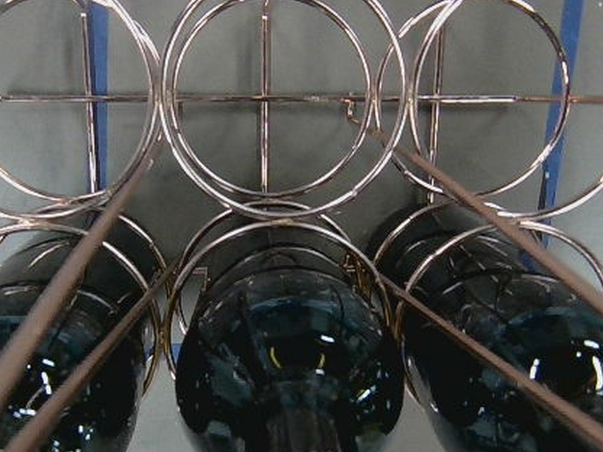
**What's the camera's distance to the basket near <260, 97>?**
The basket near <260, 97> lies at roughly 340 millimetres from the camera.

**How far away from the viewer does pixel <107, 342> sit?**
Pixel <107, 342> is at a depth of 199 millimetres.

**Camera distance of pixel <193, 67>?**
From the viewpoint of this photo, pixel <193, 67> is 337 millimetres away.

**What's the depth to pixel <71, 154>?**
The photo places pixel <71, 154> at a depth of 338 millimetres.

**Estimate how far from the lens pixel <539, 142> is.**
The range from the camera to pixel <539, 142> is 361 millimetres.

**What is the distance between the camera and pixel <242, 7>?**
The distance from the camera to pixel <242, 7> is 335 millimetres.

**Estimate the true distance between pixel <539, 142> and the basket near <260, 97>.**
A straight line from pixel <539, 142> to the basket near <260, 97> would be 148 millimetres long.

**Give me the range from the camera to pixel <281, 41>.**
The camera is separated from pixel <281, 41> by 339 millimetres.

